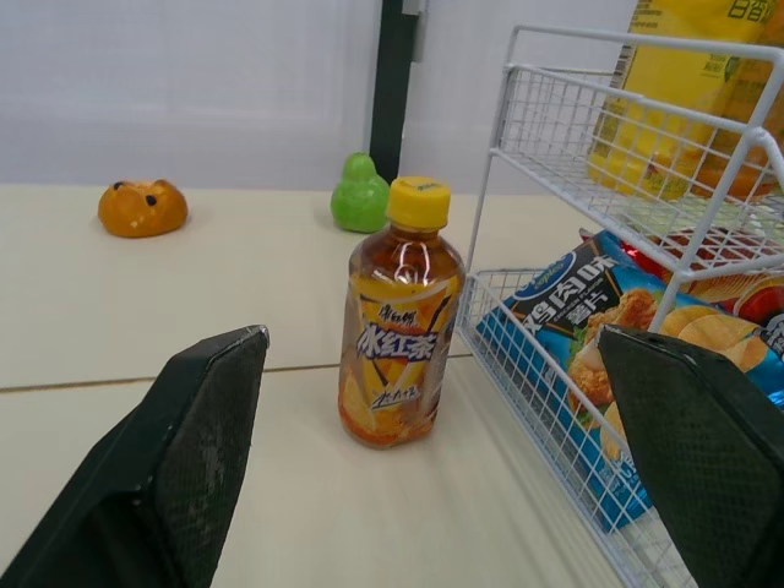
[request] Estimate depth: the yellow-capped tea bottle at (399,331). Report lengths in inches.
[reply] 9.7 in
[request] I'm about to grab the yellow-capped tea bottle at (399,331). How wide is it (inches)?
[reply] 2.3 in
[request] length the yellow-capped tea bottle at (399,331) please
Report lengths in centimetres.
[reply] 15.5 cm
